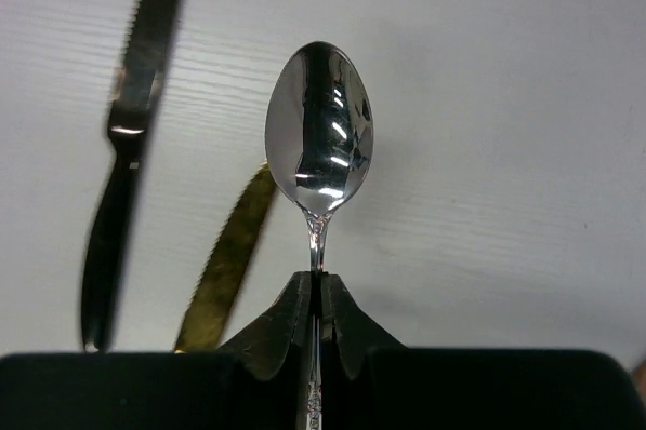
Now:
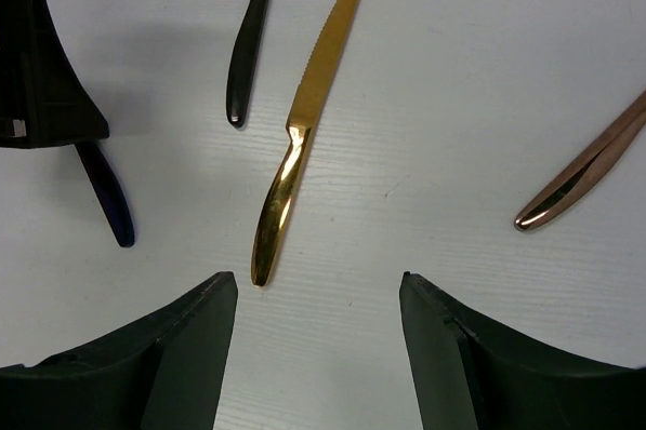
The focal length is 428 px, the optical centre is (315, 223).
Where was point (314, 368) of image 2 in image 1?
out of view
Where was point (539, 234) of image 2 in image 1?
out of view
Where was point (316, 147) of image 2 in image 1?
hidden
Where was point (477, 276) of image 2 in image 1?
out of view
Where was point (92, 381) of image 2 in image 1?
on the gripper
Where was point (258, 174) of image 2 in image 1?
hidden
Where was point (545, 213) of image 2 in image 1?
out of view
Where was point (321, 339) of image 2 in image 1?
out of view
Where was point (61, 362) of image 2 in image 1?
on the gripper
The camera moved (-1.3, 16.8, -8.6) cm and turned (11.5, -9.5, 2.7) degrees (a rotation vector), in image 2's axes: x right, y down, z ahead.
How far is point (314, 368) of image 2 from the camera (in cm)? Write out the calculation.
Match in image 1: out of view, so can't triangulate
Depth ≈ 25.2 cm
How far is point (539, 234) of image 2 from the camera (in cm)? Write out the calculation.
Match in image 1: out of view, so can't triangulate
Depth ≈ 23.6 cm
